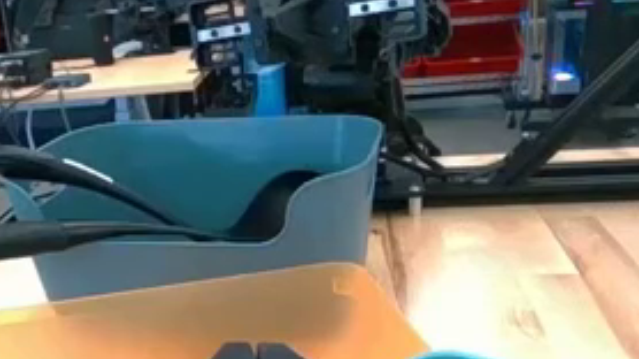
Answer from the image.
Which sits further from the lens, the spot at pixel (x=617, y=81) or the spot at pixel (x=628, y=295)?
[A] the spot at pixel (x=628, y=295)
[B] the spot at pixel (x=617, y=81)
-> [B]
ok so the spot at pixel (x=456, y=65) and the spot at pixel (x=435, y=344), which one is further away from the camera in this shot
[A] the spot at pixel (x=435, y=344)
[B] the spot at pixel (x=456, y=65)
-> [B]
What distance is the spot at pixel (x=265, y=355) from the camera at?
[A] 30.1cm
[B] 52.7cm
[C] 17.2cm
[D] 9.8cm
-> [D]
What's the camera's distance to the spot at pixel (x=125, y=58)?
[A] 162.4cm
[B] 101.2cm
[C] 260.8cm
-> [C]
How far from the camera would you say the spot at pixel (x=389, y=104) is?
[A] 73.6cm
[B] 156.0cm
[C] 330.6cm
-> [A]
